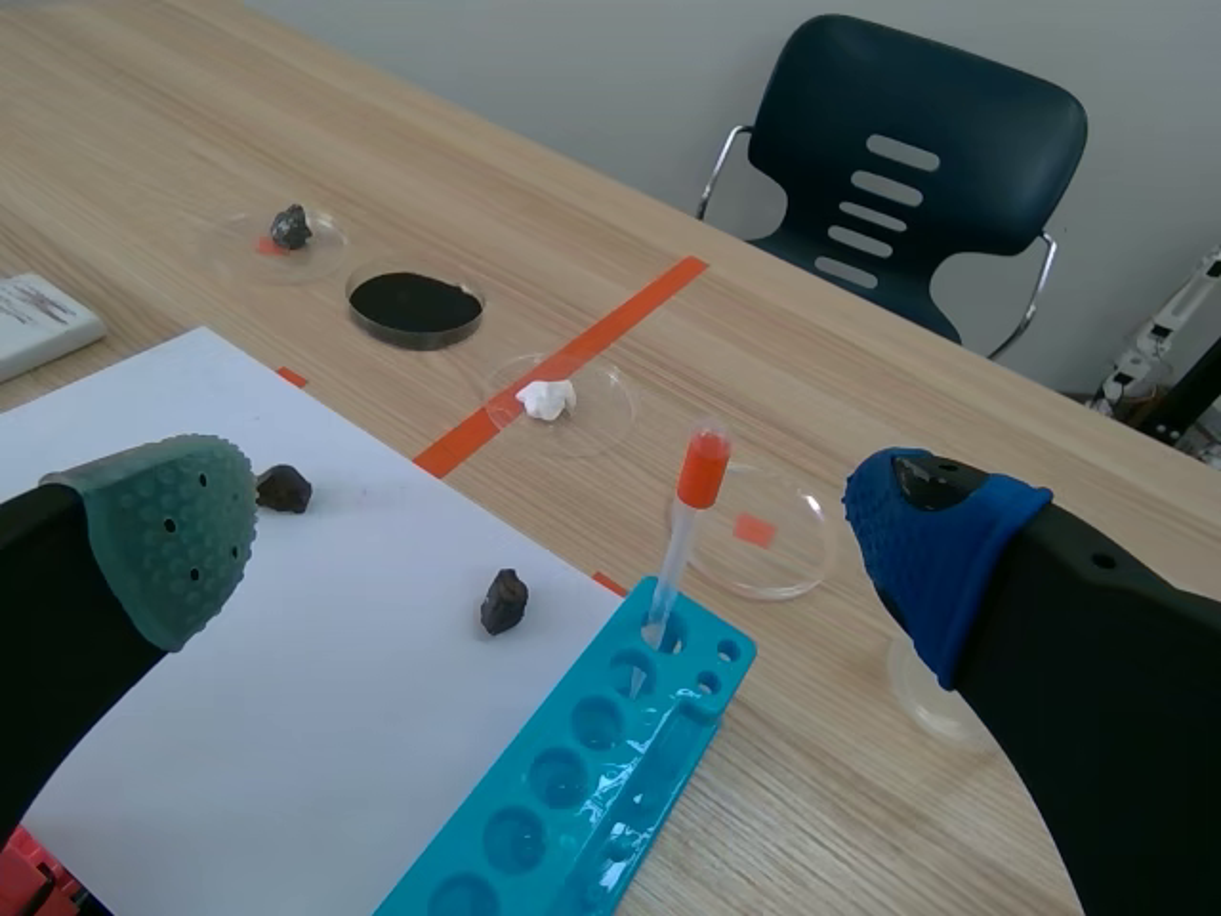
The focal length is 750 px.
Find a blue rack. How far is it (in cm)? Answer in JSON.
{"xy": [575, 804], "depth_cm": 22.3}
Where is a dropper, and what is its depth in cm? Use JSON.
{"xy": [672, 554], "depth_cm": 24.7}
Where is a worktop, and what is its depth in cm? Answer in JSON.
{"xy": [289, 134], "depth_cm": 61.9}
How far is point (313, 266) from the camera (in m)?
0.50
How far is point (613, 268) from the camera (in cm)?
57.5
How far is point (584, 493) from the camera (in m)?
0.41
